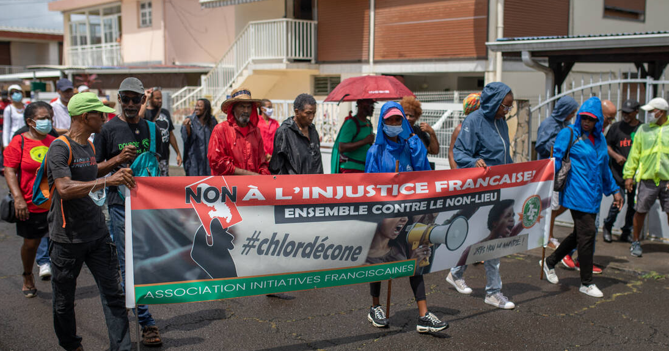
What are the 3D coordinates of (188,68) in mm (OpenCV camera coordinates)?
(-5395, -3949, 22592)

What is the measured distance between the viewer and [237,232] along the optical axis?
14.0 feet

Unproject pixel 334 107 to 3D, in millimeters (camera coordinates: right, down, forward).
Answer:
(-1, -1419, 12837)

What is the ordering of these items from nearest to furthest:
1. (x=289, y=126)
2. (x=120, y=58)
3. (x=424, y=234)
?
(x=424, y=234) → (x=289, y=126) → (x=120, y=58)

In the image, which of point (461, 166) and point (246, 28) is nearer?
point (461, 166)

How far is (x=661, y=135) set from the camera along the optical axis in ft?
24.4

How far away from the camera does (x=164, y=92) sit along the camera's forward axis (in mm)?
18493

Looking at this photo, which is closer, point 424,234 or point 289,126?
point 424,234

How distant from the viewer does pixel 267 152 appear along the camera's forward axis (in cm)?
785

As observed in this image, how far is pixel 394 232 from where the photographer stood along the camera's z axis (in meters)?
4.82

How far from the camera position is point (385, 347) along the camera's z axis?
4706 millimetres

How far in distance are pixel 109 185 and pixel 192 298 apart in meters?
0.94

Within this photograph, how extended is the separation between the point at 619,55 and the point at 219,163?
26.2 ft

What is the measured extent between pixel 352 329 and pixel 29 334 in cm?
266

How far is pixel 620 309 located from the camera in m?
5.69

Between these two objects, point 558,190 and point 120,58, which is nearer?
point 558,190

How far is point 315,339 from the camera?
4.87m

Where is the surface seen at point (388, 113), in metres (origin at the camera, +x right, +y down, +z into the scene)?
(0.43, -0.50, 4.92)

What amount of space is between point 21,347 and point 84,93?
6.91ft

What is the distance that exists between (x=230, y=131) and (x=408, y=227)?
195 centimetres

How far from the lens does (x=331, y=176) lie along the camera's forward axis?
455cm

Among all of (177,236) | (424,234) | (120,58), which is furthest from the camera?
(120,58)

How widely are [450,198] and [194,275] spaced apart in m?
2.16
